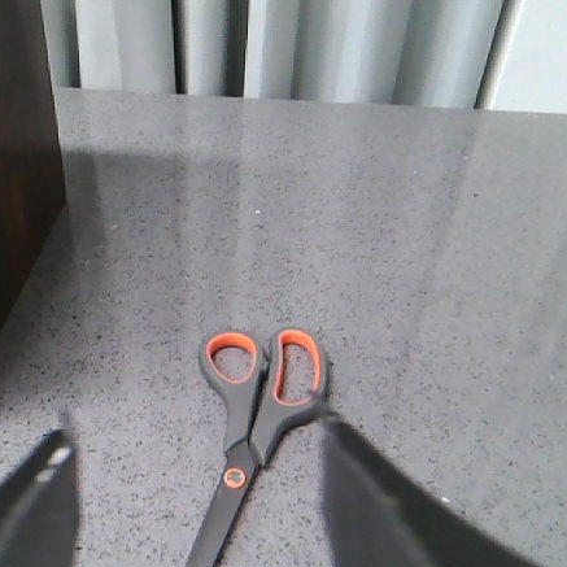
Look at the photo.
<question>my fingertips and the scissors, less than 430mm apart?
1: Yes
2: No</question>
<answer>1</answer>
